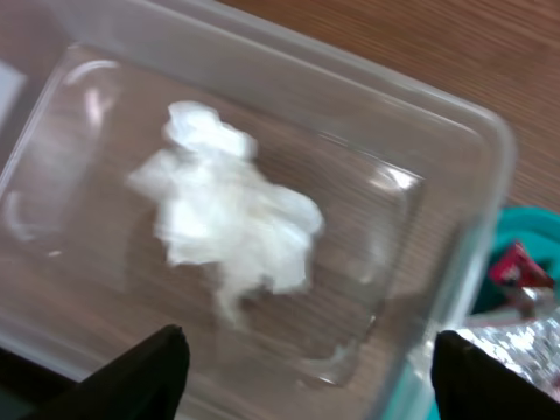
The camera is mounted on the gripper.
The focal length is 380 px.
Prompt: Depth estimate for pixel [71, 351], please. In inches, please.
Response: 11.0 inches

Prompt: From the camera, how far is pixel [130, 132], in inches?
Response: 11.7 inches

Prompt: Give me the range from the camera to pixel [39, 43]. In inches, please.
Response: 11.0 inches

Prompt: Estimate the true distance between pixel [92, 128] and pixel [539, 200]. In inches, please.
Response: 13.2 inches

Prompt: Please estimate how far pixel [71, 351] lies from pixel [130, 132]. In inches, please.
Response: 6.5 inches

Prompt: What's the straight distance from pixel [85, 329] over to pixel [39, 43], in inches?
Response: 8.0 inches

